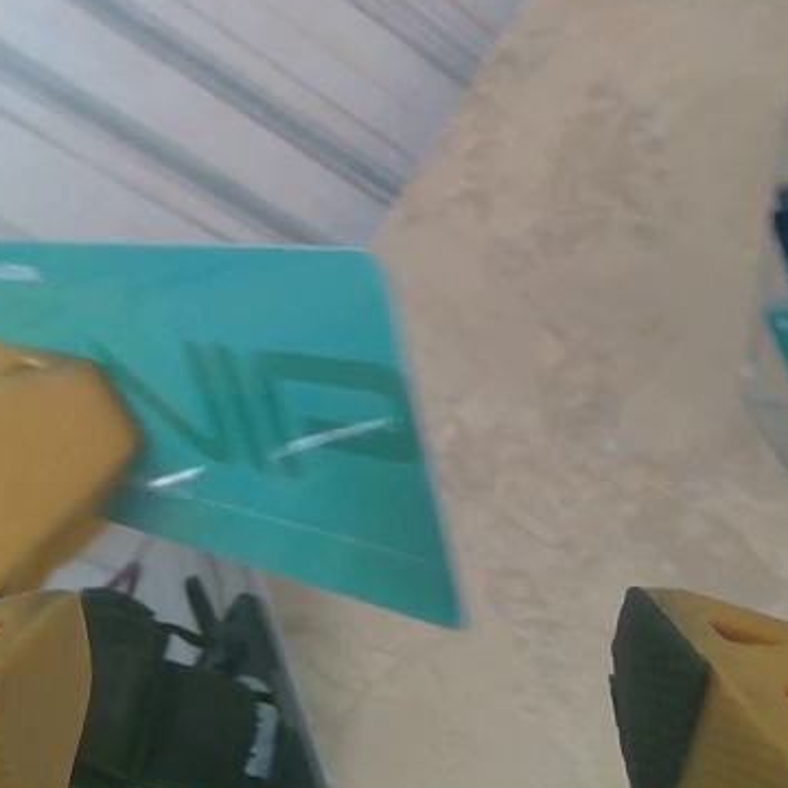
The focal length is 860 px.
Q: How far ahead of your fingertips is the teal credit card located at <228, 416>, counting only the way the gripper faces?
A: 0.030 metres
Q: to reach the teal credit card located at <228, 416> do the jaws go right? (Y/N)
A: N
